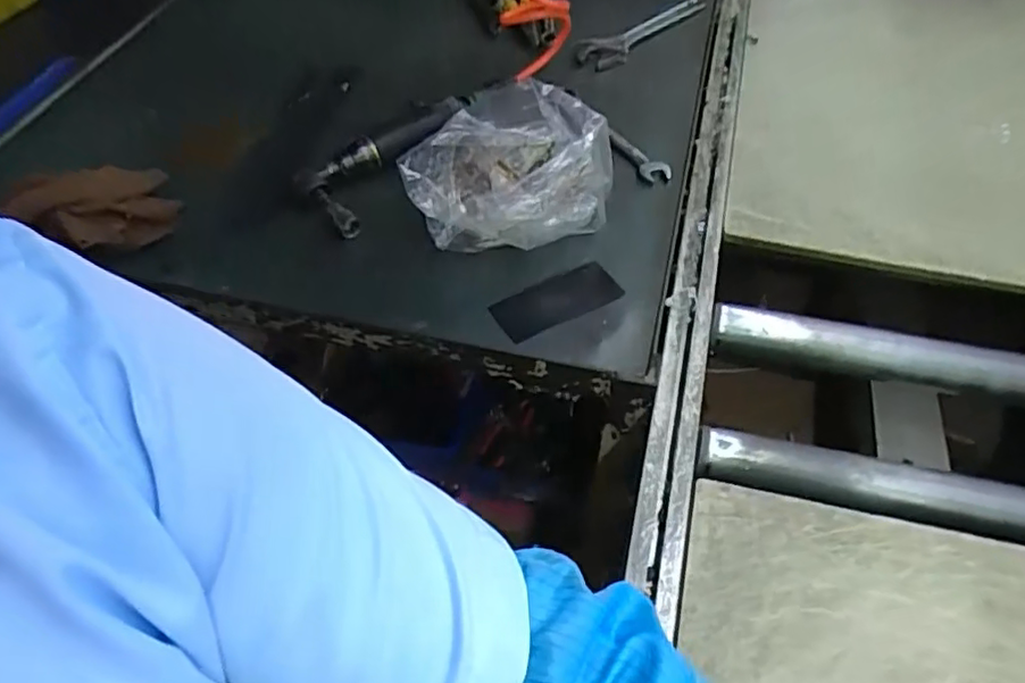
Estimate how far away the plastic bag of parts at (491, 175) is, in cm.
67.4
